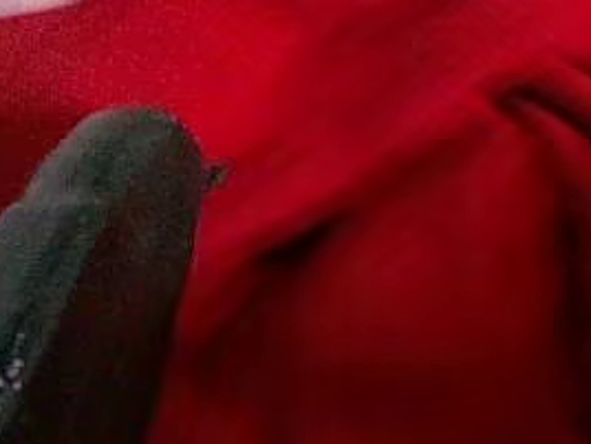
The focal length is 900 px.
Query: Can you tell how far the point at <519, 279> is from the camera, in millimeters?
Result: ~124 millimeters.
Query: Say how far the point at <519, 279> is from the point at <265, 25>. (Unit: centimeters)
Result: ~5.4 centimeters.
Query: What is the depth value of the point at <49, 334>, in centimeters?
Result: ~6.7 centimeters.
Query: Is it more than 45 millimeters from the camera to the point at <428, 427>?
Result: Yes.
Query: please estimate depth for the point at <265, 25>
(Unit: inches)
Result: ~5.4 inches.
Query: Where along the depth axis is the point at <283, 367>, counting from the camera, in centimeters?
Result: ~11.3 centimeters.
